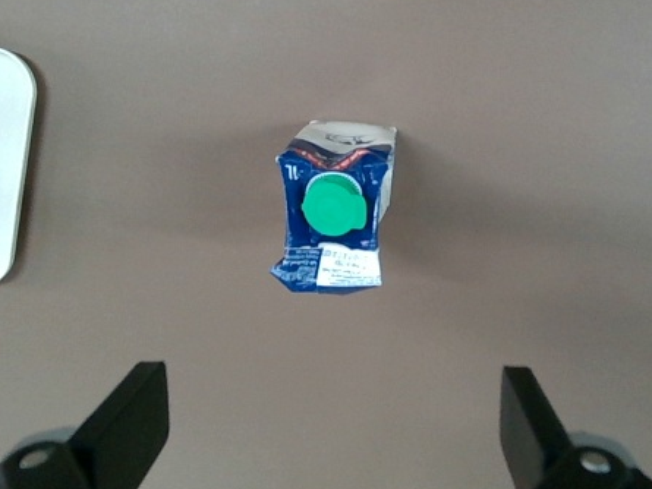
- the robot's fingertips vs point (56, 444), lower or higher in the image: Higher.
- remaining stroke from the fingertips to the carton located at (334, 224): 5.2 inches.
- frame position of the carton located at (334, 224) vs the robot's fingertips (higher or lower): Higher.
